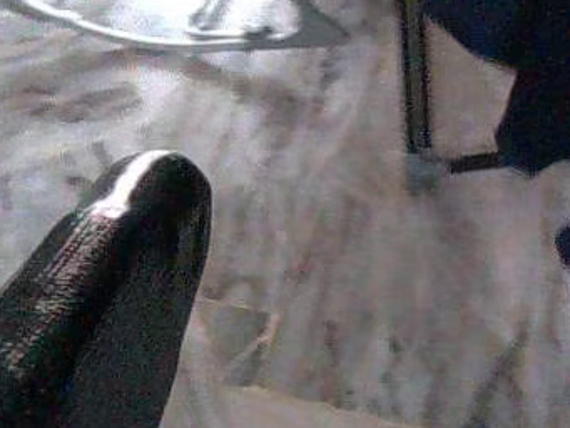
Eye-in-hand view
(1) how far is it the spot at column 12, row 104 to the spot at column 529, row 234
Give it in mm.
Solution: That's roughly 821 mm.
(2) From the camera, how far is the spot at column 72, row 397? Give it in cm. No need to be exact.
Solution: It's 7 cm away.
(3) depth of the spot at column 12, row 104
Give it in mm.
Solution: Somewhere near 1137 mm.
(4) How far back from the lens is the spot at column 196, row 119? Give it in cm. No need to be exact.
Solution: About 107 cm from the camera.
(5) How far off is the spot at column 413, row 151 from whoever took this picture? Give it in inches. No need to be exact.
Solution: The depth is 35 in.
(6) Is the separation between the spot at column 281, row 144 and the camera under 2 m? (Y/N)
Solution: Y
